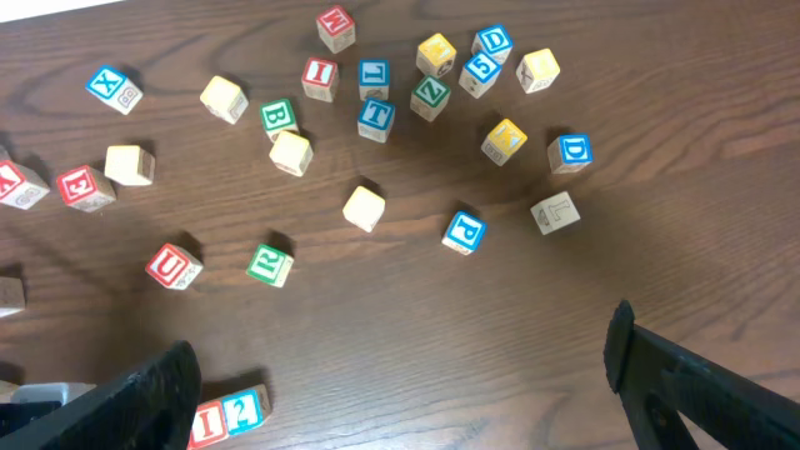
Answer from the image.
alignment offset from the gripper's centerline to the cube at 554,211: Right by 150 millimetres and down by 81 millimetres
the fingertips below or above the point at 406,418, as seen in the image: Above
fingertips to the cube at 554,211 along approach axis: 289 millimetres
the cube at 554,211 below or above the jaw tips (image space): Above
